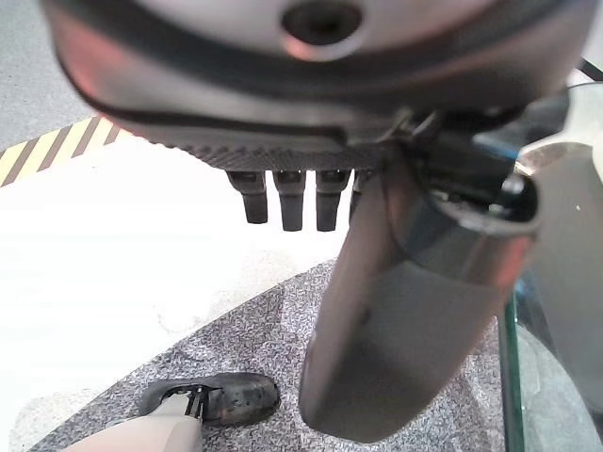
Could you check which is nearer to the camera, the point at (x=188, y=136) or the point at (x=482, y=414)?
(A) the point at (x=188, y=136)
(B) the point at (x=482, y=414)
A
Looking at this photo, what's the depth of the point at (x=340, y=340)?
(A) 3.2 inches
(B) 6.9 inches
A
Compute the depth of the point at (x=410, y=363) in camera coordinates.
(A) 3.0 inches
(B) 1.4 inches
(C) 4.4 inches
(D) 2.1 inches
A
If I'm looking through this camera, how far away is the point at (x=226, y=399)?
(A) 17.0 inches
(B) 31.8 inches
A
What's the camera's distance to the point at (x=383, y=168)?
(A) 5.5 inches
(B) 7.8 inches
(C) 2.7 inches
(D) 3.8 inches
C
Estimate the camera's range to the point at (x=281, y=420).
(A) 4.3 inches
(B) 36.7 inches
(C) 8.8 inches
(D) 17.9 inches
D
I need the actual distance from the point at (x=188, y=136) to the point at (x=226, y=399), not the on-screen one.
(A) 18.3 inches
(B) 34.0 inches
(C) 63.1 inches
A
